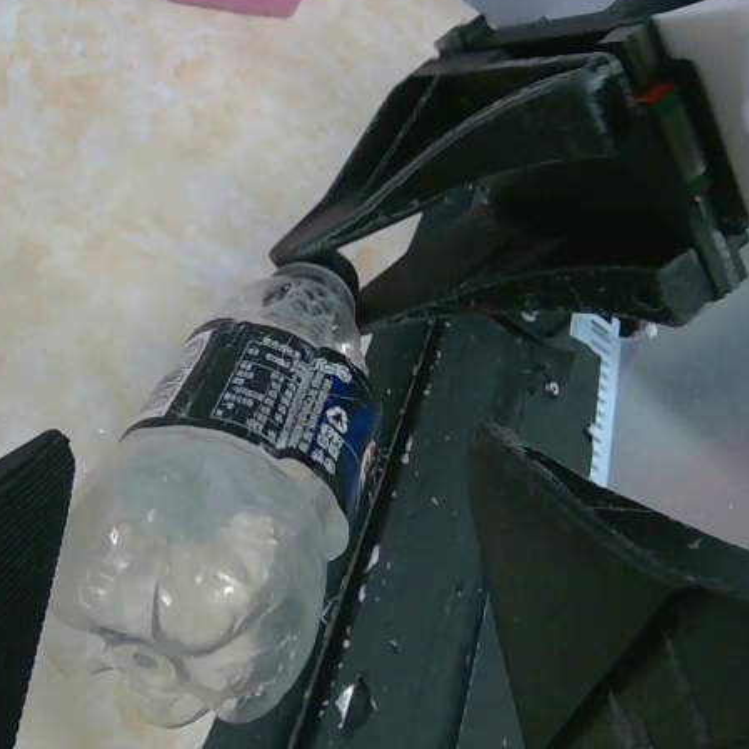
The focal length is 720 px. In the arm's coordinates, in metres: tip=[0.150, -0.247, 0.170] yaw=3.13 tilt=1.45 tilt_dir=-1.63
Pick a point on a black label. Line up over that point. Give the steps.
Black label: at (267, 389)
Going straight down, the gripper lands at: (260, 453)
Offset right in the image: about 0.003 m
Offset up in the image: about 0.018 m
Image right, in the arm's axes = (cos(yaw), sin(yaw)) = (cos(3.13), sin(3.13)) = (-1.000, 0.012)
Image up, in the arm's axes = (-sin(yaw), cos(yaw)) = (-0.012, -1.000)
Move = offset right * image right + offset up * image up = 0.003 * (-1.000, 0.012) + 0.018 * (-0.012, -1.000) = (-0.003, -0.018) m
Goal = tip + move = (0.150, -0.247) + (-0.003, -0.018) = (0.147, -0.265) m
Distance to move = sqrt((-0.003)^2 + (-0.018)^2) = 0.018 m
Lined up before moving (within 0.02 m)? 0.018 < 0.02, so yes
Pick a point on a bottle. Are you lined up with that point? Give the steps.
Bottle: at (222, 499)
Going straight down, the gripper lands at: (260, 453)
Offset right in the image: about -0.009 m
Offset up in the image: about -0.013 m
Image right, in the arm's axes = (cos(yaw), sin(yaw)) = (cos(3.13), sin(3.13)) = (-1.000, 0.012)
Image up, in the arm's axes = (-sin(yaw), cos(yaw)) = (-0.012, -1.000)
Move = offset right * image right + offset up * image up = -0.009 * (-1.000, 0.012) + (-0.013) * (-0.012, -1.000) = (0.009, 0.013) m
Goal = tip + move = (0.150, -0.247) + (0.009, 0.013) = (0.159, -0.234) m
Distance to move = sqrt(0.009^2 + 0.013^2) = 0.016 m
Lined up (within 0.02 m)? 0.016 < 0.02, so yes
